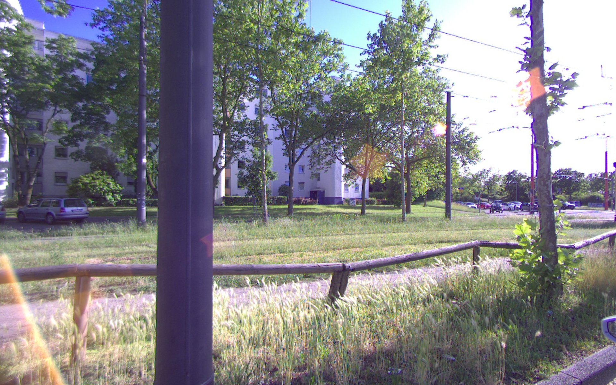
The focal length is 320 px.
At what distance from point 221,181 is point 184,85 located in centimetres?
4078

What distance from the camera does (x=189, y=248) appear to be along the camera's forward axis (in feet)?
25.4

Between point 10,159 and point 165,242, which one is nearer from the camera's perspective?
point 165,242

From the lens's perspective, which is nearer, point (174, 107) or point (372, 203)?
point (174, 107)

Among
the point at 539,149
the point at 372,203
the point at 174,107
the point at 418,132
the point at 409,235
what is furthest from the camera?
the point at 372,203

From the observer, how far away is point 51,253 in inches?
258

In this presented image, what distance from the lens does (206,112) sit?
2001 millimetres

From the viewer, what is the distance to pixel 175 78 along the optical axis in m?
1.84

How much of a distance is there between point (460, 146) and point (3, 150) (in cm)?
4313

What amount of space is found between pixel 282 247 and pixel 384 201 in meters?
51.3

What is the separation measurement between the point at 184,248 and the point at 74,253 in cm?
221

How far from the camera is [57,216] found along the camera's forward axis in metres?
17.4

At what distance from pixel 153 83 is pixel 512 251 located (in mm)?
5057

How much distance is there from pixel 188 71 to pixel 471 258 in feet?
24.5

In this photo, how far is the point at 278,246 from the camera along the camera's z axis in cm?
844

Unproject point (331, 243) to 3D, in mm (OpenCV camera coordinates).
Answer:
(607, 1350, 9127)

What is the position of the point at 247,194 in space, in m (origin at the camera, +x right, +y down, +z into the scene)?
(-8.36, 0.02, 42.23)

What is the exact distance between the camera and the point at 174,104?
1796mm

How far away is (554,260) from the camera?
14.4 feet

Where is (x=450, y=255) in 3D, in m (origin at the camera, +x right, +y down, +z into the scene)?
(3.34, 1.39, 7.55)

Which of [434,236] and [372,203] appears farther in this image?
[372,203]

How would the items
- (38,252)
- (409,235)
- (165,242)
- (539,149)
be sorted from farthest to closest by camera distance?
(409,235)
(165,242)
(38,252)
(539,149)

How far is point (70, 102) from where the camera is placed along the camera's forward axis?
25535 mm
